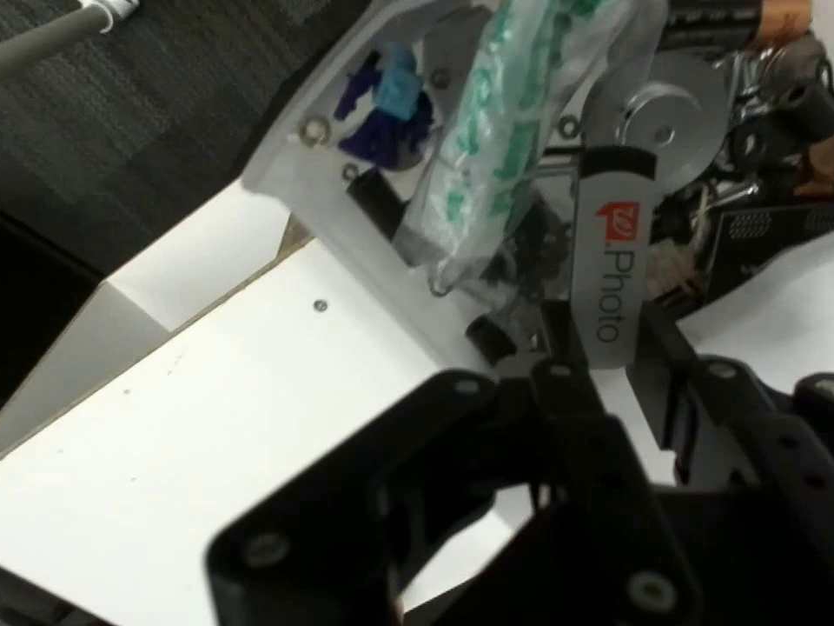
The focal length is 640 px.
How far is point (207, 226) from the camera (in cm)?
65.3
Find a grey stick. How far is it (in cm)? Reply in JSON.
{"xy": [604, 305], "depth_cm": 16.0}
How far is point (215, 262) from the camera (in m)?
0.674
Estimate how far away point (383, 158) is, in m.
0.194
